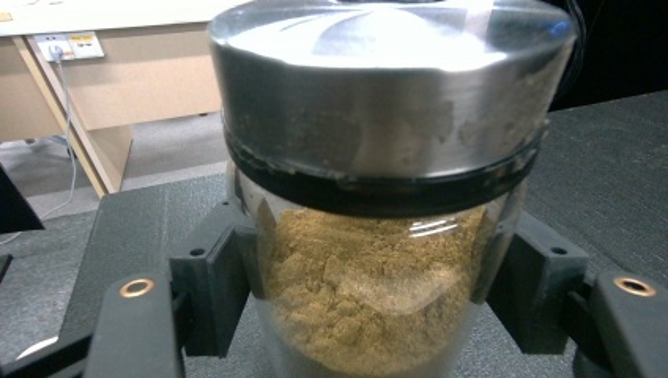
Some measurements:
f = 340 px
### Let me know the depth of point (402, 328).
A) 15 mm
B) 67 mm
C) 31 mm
B

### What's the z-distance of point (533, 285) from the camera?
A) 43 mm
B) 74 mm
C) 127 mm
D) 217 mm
B

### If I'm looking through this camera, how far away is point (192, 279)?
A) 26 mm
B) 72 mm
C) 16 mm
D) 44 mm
B

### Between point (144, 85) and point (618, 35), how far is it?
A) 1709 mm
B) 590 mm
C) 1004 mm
A

